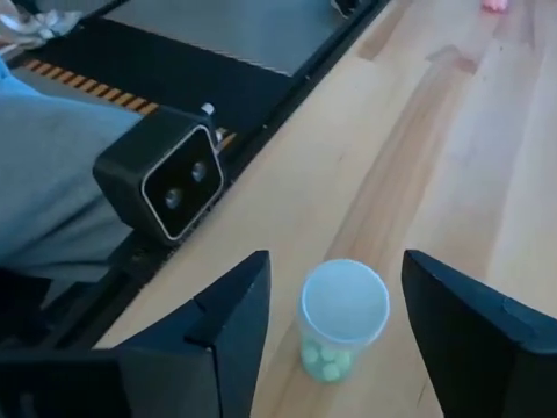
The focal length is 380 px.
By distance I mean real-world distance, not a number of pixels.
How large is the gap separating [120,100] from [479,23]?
50.40 inches

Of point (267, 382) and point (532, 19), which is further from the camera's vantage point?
point (532, 19)

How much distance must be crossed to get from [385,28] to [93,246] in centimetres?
35.9

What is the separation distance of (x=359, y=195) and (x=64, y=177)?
30.2 cm

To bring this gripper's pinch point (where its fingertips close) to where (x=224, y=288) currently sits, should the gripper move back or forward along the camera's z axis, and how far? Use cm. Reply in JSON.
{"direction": "back", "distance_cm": 2.7}

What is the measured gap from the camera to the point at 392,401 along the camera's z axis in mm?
144

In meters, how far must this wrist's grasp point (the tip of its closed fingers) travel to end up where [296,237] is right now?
0.083

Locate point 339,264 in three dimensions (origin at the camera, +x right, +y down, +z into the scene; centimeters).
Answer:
(1.9, 1.7, 11.5)

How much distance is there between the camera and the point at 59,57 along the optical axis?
151.9 centimetres

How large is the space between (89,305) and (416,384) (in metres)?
0.142

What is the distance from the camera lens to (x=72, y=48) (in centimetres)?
155.8

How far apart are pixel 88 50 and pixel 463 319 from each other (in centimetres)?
178.7

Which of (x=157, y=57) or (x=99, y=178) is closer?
(x=99, y=178)

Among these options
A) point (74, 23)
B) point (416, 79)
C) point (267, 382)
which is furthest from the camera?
point (74, 23)

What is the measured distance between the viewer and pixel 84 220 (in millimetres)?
399

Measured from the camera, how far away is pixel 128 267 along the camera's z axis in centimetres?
18.0

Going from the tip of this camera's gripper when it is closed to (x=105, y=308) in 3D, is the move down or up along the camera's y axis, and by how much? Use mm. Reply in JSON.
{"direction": "down", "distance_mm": 24}

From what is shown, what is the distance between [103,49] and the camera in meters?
1.552

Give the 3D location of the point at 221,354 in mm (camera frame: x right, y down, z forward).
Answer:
(-9, 24, 62)

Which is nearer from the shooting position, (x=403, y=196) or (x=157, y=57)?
(x=403, y=196)

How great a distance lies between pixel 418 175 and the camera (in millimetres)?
212

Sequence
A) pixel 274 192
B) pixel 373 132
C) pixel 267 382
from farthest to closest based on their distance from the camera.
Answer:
pixel 373 132
pixel 274 192
pixel 267 382

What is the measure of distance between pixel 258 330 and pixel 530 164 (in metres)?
0.211

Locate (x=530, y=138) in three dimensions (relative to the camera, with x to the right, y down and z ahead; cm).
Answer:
(16.3, -4.5, 22.9)

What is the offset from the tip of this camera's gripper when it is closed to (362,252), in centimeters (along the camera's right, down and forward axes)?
(2.1, 0.3, 7.6)

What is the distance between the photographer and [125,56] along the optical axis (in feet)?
4.996

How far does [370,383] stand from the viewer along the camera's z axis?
0.148 metres
